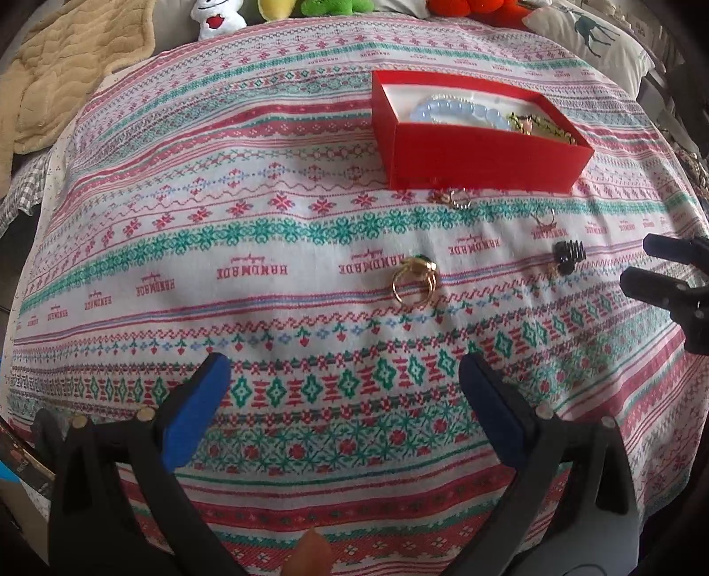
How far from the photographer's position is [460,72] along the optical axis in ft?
0.893

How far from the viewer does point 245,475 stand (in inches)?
3.91

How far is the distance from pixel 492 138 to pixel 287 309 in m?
0.165

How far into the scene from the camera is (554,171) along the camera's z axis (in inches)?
6.25

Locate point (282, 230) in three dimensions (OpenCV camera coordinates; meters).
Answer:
(-0.036, -0.029, 0.158)

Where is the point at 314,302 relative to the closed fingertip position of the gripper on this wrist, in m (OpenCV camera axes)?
(-0.015, -0.023, 0.015)

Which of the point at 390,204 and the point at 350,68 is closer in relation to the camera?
the point at 390,204

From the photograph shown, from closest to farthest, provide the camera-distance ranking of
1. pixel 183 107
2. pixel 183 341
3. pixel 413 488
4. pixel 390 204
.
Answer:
pixel 413 488, pixel 183 341, pixel 390 204, pixel 183 107

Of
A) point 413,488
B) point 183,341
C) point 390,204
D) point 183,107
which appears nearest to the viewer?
point 413,488

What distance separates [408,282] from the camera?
0.154 m

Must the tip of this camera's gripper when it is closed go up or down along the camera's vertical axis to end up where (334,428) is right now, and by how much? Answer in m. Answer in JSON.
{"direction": "down", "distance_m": 0.032}

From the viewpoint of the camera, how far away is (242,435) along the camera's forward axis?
0.359 ft

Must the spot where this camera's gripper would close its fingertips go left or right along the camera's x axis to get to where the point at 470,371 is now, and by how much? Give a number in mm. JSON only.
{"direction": "right", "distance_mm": 50}

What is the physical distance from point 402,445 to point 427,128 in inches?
6.61

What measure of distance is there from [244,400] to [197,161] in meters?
0.188

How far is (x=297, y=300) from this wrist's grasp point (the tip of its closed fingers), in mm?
37

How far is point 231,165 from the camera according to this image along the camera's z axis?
0.599 feet

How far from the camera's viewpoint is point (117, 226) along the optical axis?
154 mm

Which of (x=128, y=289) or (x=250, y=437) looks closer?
(x=250, y=437)

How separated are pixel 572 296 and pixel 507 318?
0.212ft

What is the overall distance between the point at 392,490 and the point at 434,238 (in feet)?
0.477

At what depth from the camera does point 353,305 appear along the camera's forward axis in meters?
0.147

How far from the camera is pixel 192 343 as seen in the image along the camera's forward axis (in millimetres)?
136

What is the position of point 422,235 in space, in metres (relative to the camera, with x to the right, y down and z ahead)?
(0.051, -0.028, 0.166)

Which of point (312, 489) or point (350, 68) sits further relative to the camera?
point (350, 68)

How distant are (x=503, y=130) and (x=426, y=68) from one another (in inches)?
9.08

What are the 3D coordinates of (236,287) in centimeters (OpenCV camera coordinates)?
(-5.9, 0.4, 14.4)
